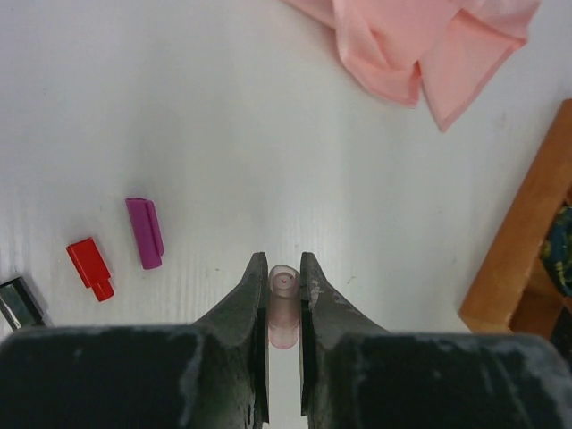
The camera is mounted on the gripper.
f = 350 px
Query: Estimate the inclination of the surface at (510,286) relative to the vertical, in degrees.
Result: 0
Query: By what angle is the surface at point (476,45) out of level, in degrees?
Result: 9
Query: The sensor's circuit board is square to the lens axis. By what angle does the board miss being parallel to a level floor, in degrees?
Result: 30
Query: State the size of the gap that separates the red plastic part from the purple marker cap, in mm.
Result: 17
